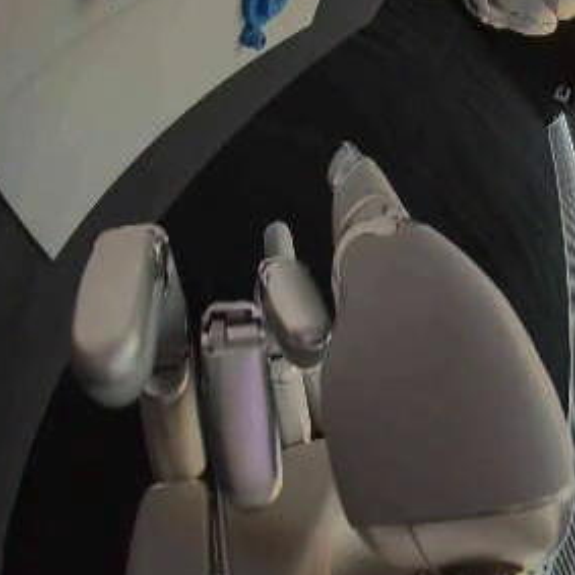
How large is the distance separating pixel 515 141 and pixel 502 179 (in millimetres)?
513

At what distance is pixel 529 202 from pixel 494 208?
0.45m

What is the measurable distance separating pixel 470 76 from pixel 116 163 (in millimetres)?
2017

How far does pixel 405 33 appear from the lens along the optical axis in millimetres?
1214

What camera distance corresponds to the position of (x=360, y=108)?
93.7 cm

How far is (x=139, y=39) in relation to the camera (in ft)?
0.46

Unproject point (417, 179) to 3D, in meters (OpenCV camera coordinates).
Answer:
(0.477, -0.329, 0.916)

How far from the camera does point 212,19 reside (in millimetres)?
184

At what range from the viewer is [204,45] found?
0.20 m

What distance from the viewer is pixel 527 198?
114.8 centimetres

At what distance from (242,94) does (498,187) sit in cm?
135.5

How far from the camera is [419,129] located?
100.2 cm

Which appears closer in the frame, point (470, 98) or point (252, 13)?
point (252, 13)

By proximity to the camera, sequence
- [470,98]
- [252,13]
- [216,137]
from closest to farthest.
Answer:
[252,13], [216,137], [470,98]

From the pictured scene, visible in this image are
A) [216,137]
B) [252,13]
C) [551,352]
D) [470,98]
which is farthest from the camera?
[470,98]

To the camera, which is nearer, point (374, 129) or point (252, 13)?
point (252, 13)

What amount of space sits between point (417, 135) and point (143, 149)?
1.09 metres

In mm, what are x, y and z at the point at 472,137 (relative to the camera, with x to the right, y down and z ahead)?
(933, -642, 1118)

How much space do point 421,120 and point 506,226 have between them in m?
0.59

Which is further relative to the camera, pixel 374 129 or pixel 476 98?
pixel 476 98

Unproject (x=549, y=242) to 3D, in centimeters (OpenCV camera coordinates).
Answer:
(153.5, -21.1, 111.8)

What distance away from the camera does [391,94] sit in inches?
39.81

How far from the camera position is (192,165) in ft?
1.08
